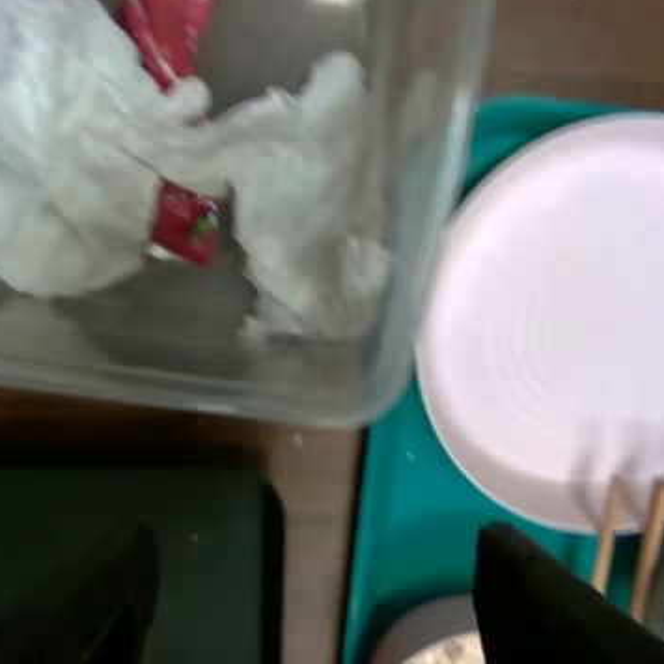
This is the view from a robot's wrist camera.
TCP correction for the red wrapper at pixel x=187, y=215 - 5.1 cm to the left, then 0.8 cm up
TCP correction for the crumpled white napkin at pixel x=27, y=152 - 10.4 cm to the left, then 3.4 cm up
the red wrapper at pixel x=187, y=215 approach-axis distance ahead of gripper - 16.0 cm
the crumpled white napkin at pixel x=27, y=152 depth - 21.6 cm
